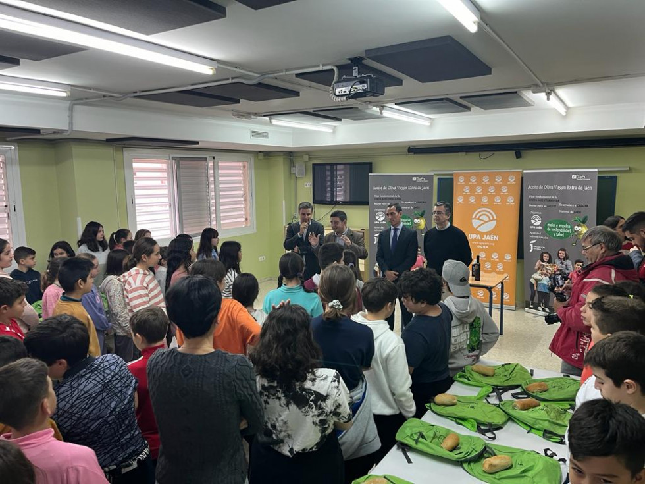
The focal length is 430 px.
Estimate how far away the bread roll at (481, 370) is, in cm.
253.9
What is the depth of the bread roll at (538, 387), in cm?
233.4
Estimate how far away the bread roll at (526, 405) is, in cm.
217.8
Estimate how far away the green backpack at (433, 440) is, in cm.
190.7
